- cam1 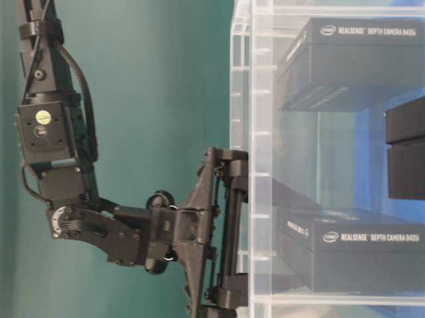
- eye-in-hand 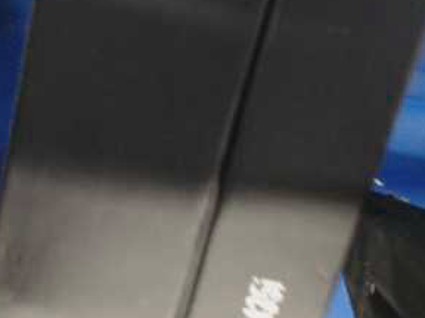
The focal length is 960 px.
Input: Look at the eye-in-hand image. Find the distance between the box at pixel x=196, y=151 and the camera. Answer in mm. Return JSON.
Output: {"answer_mm": 132}
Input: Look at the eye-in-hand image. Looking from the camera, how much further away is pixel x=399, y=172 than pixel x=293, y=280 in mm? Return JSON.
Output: {"answer_mm": 94}
